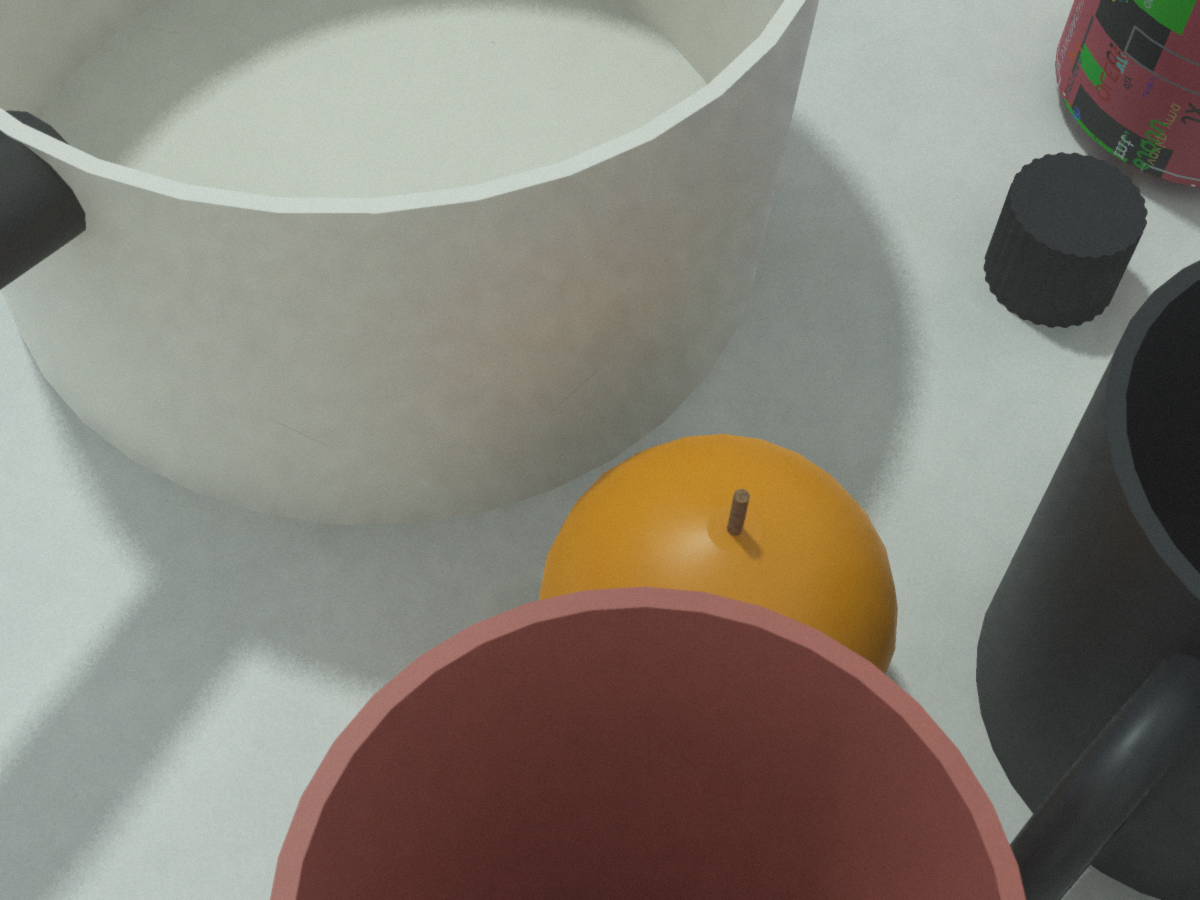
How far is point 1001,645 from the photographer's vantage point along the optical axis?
308mm

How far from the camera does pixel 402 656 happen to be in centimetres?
32.3

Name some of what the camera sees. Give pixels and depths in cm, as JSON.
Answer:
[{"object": "cap", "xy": [1064, 239], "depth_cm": 35.4}]

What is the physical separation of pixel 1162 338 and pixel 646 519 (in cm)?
8.8

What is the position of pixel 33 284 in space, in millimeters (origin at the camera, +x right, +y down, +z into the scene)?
(-100, -29, 306)

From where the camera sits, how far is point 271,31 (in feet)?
1.324

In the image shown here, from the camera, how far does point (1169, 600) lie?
245mm

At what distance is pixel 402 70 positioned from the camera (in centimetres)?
39.9

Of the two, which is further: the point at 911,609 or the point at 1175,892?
the point at 911,609

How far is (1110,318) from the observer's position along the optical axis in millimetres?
373

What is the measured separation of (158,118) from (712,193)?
0.151 meters

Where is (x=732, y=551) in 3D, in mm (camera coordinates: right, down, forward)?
(21, 16, 273)

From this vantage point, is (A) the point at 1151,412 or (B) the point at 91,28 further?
(B) the point at 91,28

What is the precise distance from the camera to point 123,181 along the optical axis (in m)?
0.258

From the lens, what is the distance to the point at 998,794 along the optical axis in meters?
0.313

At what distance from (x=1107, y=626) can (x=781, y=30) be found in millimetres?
107

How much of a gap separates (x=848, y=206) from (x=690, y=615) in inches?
7.20

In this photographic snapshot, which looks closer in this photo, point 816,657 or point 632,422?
point 816,657
